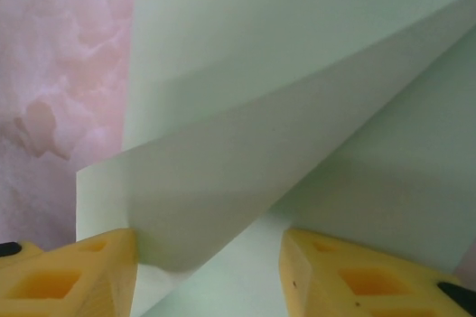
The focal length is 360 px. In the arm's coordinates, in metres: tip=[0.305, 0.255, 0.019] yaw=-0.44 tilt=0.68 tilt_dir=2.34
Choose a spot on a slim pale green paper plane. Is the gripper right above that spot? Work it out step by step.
Slim pale green paper plane: pixel (284, 26)
Where the gripper would land: (214, 243)
Error right in the image: about 0.013 m
Error up in the image: about 0.056 m
Image right, in the arm's axes = (cos(yaw), sin(yaw)) = (cos(-0.44), sin(-0.44)) = (0.905, -0.426)
Image up, in the arm's axes = (-sin(yaw), cos(yaw)) = (0.426, 0.905)
Move = error right * image right + error up * image up = 0.013 * (0.905, -0.426) + 0.056 * (0.426, 0.905) = (0.036, 0.045) m
New position = tip + move = (0.305, 0.255) + (0.036, 0.045) = (0.341, 0.300) m
Length of the move = sqrt(0.036^2 + 0.045^2) = 0.058 m
Lined up (within 0.02 m)? 0.058 >= 0.02, so no
